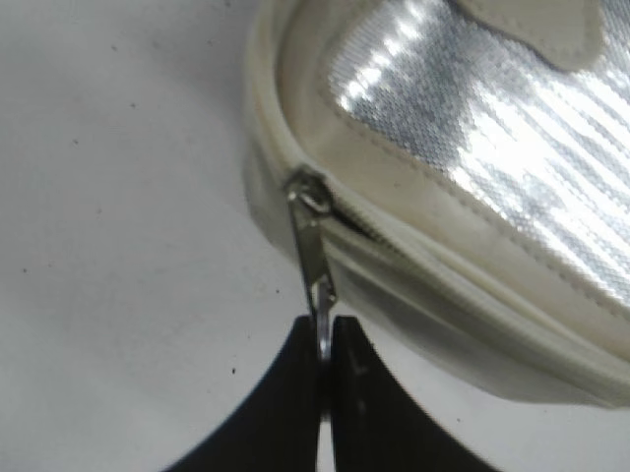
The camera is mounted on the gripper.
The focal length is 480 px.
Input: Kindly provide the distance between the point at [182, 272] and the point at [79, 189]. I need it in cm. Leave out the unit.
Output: 6.5
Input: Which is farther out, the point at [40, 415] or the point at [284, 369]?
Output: point at [40, 415]
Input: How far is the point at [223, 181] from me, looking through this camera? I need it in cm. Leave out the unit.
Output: 24.8
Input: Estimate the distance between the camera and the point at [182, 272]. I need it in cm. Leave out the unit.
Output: 24.0
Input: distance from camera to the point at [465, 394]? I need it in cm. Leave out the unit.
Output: 24.7
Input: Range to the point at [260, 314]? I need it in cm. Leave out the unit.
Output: 24.1
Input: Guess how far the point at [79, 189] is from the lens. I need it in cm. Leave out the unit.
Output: 23.9
